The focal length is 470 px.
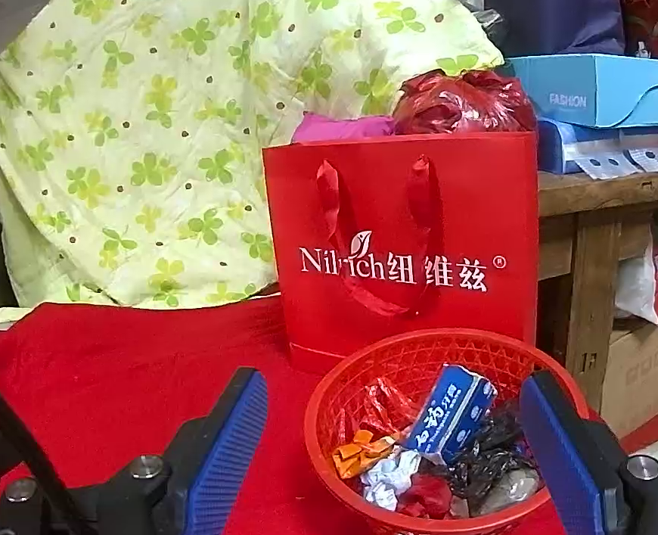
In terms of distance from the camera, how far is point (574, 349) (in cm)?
69.8

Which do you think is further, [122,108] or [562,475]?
[122,108]

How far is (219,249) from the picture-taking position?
1193 mm

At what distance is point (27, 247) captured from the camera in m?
1.210

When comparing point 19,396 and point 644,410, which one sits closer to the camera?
point 19,396

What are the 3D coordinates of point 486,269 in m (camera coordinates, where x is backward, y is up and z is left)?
(-0.488, -0.002, -0.172)

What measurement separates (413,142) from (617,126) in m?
0.351

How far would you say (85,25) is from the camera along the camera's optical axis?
1109 millimetres

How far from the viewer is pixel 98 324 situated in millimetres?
945

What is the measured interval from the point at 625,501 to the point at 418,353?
0.419 meters

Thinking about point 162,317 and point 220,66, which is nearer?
point 162,317

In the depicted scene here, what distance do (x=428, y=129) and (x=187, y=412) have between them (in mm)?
539

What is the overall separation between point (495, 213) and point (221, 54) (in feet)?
3.345

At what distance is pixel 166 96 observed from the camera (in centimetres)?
119.1

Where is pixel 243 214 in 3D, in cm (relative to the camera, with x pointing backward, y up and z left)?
(-123.7, 14.0, 23.3)

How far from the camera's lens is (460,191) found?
0.473 metres

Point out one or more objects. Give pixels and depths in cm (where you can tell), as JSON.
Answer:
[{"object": "blue toothpaste box", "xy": [452, 412], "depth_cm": 37.7}, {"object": "red mesh basket", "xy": [428, 530]}, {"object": "red paper gift bag", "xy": [405, 245], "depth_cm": 53.8}]

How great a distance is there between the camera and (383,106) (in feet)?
2.577
